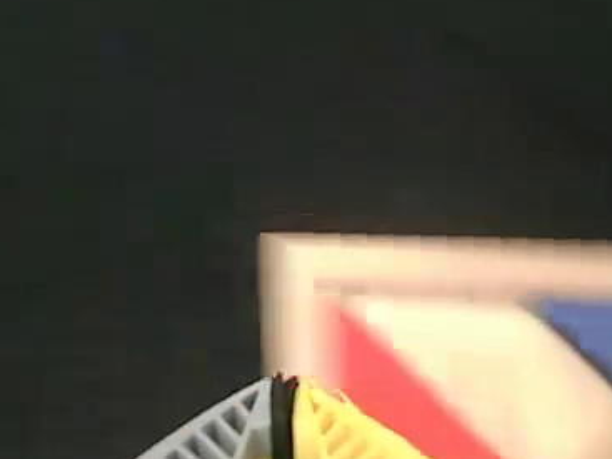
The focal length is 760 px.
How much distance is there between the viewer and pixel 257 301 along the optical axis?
18.3 cm

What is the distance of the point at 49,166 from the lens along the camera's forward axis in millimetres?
187

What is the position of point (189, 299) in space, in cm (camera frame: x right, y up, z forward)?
(-2.8, -1.7, 18.2)

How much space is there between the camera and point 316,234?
0.188 meters

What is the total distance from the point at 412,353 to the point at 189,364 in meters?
0.054

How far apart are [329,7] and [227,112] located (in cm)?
4.0

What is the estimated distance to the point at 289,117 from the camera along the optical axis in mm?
195

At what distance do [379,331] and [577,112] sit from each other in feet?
0.260

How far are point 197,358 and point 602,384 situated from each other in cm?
9.9

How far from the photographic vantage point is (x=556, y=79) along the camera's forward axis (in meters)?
0.203

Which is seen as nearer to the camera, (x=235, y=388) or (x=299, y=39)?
(x=235, y=388)

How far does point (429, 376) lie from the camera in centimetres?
18.1

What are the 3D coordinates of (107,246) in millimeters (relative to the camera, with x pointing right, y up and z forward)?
(-48, -4, 183)

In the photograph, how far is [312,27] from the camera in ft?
0.662

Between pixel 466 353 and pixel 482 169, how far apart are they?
48mm

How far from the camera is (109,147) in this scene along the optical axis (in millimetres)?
190

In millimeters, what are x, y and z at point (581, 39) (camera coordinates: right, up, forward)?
(74, 51, 206)

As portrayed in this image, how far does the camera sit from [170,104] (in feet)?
0.636

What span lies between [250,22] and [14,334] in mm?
97
